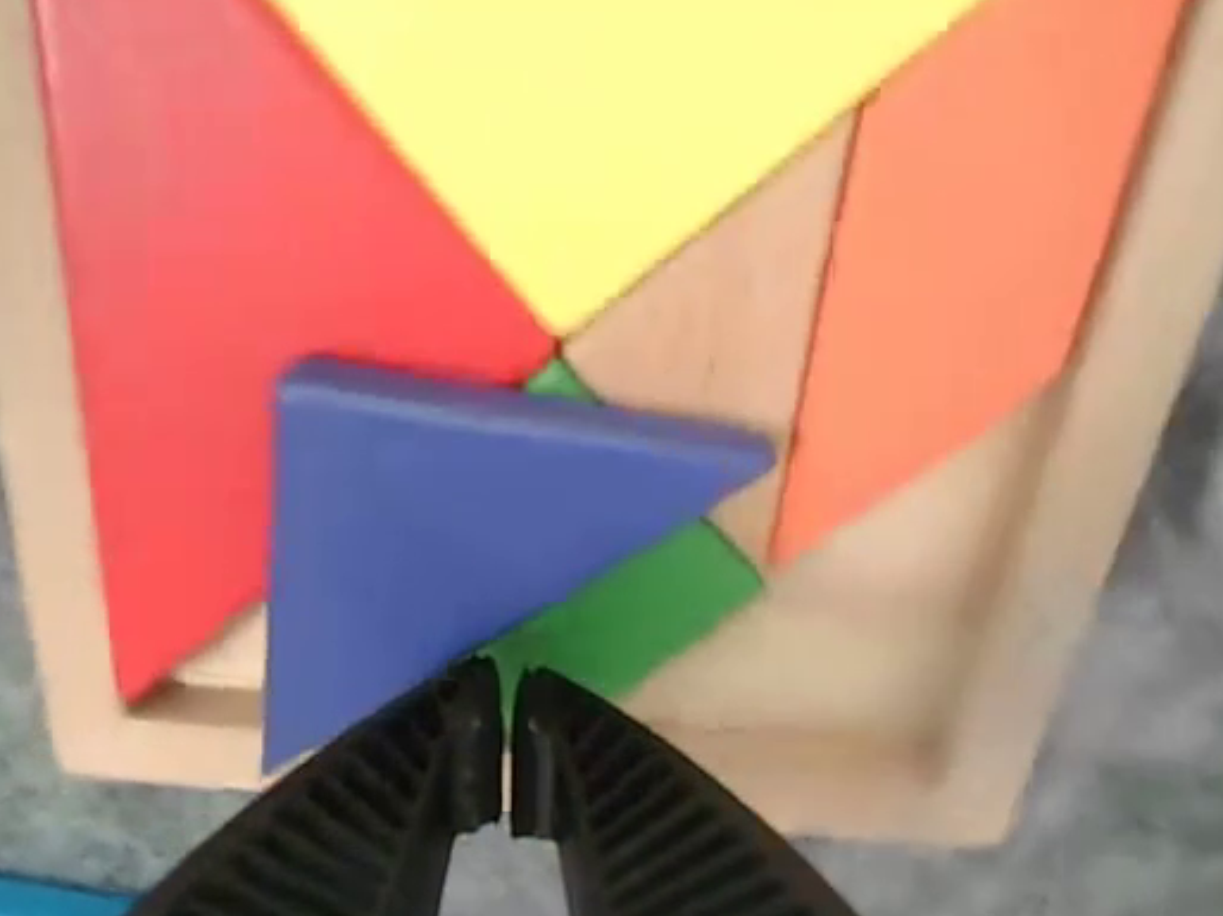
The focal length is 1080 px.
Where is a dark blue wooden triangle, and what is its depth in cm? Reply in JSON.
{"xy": [446, 541], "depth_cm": 11.9}
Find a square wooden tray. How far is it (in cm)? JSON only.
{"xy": [8, 431], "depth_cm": 11.9}
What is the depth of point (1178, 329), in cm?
11.3
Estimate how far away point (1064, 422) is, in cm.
11.7
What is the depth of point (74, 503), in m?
0.123
